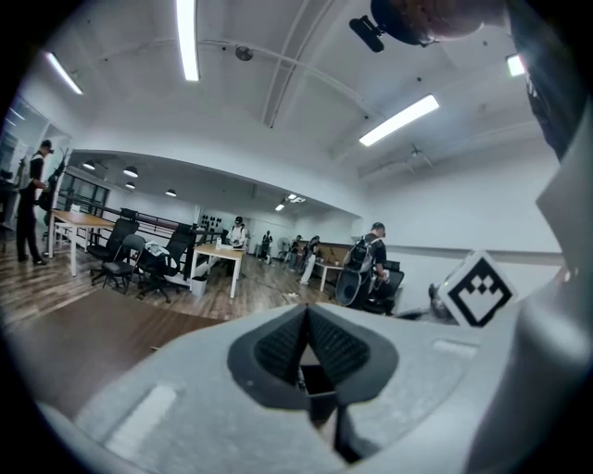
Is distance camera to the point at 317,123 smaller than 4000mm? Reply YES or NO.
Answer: YES
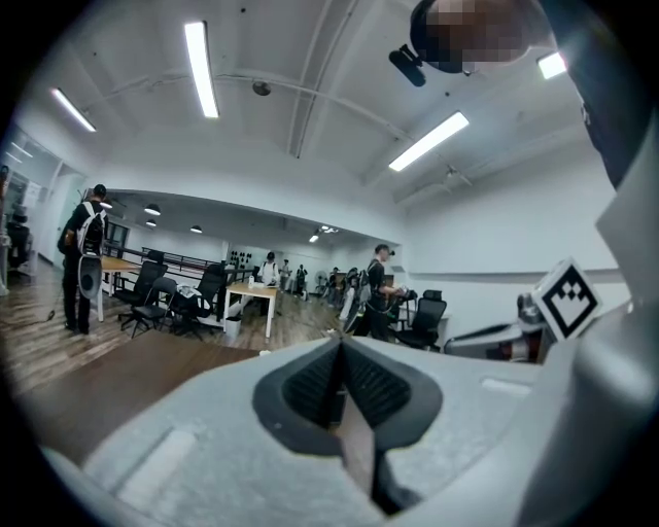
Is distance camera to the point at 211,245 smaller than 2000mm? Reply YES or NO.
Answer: NO
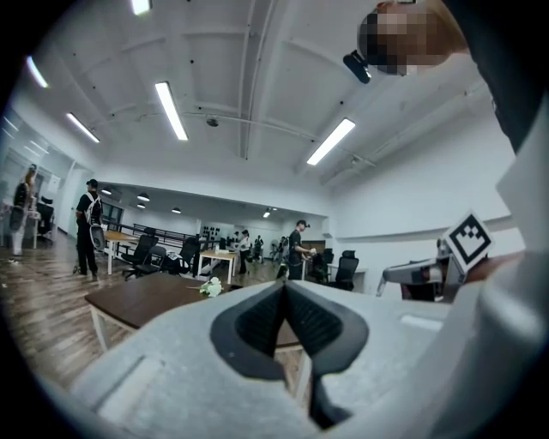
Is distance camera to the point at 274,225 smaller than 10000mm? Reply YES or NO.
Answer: YES
